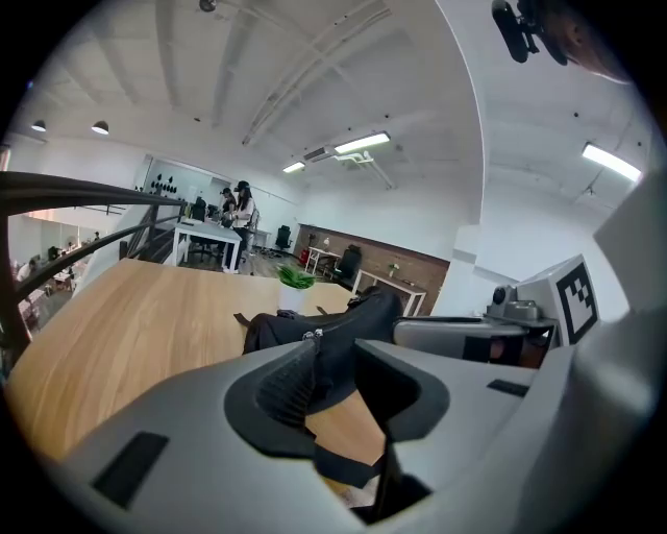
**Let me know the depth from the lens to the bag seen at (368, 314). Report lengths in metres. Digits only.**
0.32

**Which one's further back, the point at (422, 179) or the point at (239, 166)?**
point at (239, 166)

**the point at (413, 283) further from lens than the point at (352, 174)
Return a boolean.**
false

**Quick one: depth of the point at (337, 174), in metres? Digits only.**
4.43

